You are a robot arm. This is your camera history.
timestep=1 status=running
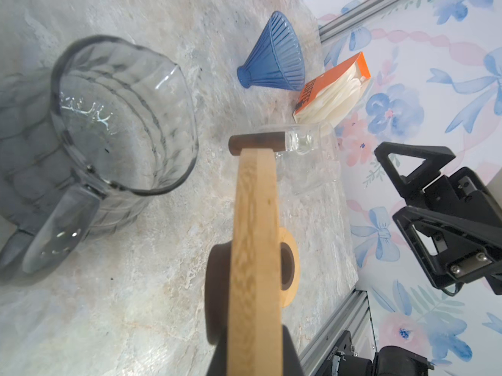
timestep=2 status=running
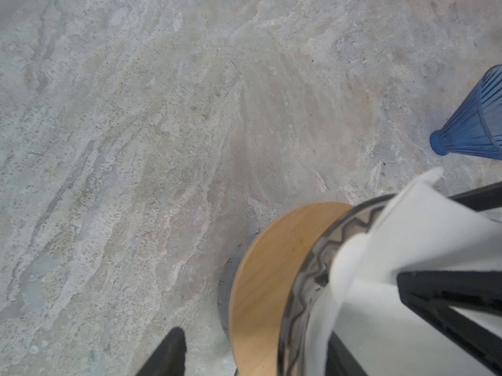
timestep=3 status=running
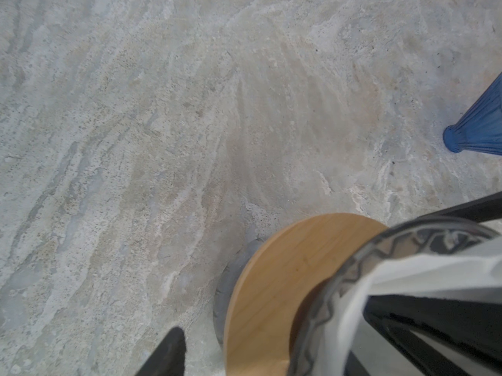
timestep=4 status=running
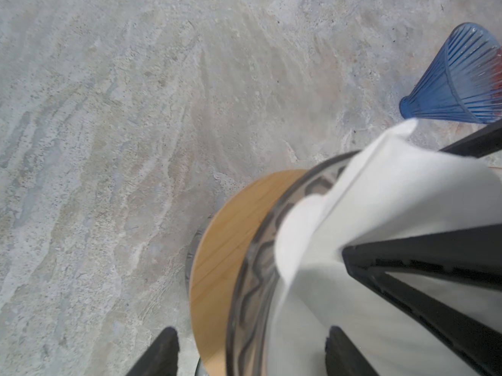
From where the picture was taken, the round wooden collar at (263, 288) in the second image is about thirteen centimetres away.
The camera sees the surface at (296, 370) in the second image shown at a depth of eight centimetres.
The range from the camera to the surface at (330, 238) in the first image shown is fifty-seven centimetres.
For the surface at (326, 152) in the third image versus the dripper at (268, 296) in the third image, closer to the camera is the dripper at (268, 296) in the third image.
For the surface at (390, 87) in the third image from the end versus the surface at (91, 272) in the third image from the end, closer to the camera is the surface at (91, 272) in the third image from the end.
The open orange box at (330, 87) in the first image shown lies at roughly forty-eight centimetres from the camera.
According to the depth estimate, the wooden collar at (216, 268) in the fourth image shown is twelve centimetres from the camera.
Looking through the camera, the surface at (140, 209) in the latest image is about twenty-one centimetres away.
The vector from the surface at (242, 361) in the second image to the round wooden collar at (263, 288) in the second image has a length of three centimetres.
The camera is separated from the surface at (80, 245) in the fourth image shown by twenty centimetres.
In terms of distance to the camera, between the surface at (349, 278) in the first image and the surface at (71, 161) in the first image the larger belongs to the surface at (349, 278) in the first image.
